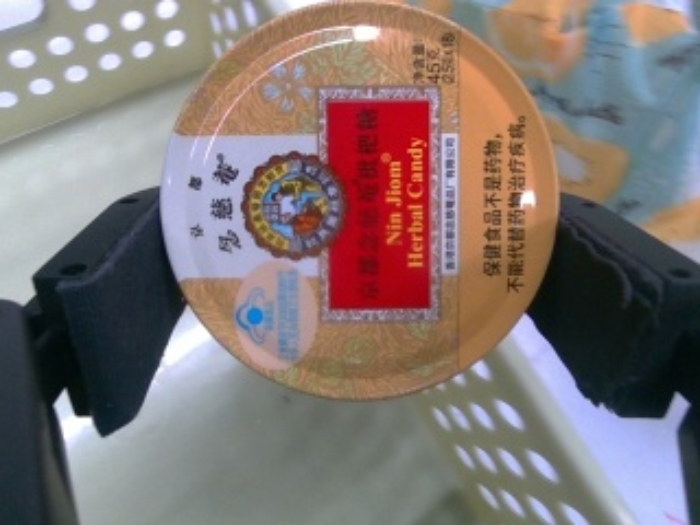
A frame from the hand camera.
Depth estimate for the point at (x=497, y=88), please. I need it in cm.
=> 7.7 centimetres
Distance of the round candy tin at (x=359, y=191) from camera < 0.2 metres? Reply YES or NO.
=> YES
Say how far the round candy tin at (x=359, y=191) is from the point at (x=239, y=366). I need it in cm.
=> 13.1 centimetres
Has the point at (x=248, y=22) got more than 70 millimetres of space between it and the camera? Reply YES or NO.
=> YES
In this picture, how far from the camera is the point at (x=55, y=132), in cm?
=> 20.4 centimetres
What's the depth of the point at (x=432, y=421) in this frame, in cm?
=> 18.2 centimetres
